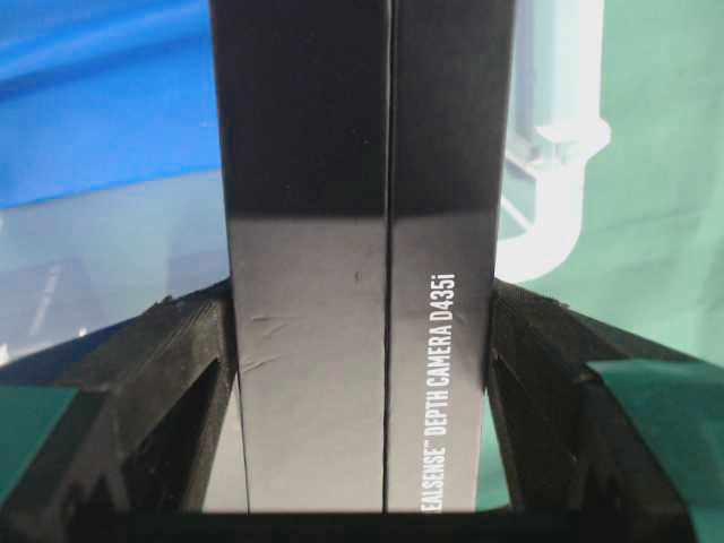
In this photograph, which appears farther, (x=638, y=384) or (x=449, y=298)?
(x=449, y=298)

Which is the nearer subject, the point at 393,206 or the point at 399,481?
the point at 393,206

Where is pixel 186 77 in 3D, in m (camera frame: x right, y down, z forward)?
(-0.085, -0.097, 0.370)

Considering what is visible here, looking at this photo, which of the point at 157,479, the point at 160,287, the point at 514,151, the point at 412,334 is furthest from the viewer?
the point at 160,287

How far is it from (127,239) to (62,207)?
4.1cm

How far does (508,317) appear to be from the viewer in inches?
5.31

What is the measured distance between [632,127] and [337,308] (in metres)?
0.39

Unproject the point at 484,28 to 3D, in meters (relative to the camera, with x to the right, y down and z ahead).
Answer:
(0.024, -0.042, 0.127)

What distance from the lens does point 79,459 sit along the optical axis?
90 mm

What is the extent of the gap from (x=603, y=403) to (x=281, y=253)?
6.9 centimetres

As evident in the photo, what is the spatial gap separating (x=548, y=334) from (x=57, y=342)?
40.0 centimetres

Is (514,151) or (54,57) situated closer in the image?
(514,151)

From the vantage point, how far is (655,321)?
556 mm

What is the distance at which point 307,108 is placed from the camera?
0.13m

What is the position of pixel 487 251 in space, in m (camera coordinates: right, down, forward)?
(0.027, -0.003, 0.143)

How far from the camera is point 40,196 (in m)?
0.38

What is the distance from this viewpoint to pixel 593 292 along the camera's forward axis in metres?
0.53

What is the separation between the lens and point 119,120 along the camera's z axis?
1.218ft

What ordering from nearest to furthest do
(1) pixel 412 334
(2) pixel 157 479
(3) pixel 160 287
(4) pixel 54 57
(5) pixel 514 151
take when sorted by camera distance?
(2) pixel 157 479 → (1) pixel 412 334 → (5) pixel 514 151 → (4) pixel 54 57 → (3) pixel 160 287

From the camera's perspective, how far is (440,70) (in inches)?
5.10

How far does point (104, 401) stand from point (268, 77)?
6.4 centimetres

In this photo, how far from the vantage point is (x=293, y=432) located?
0.509 feet

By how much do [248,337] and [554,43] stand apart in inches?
7.18
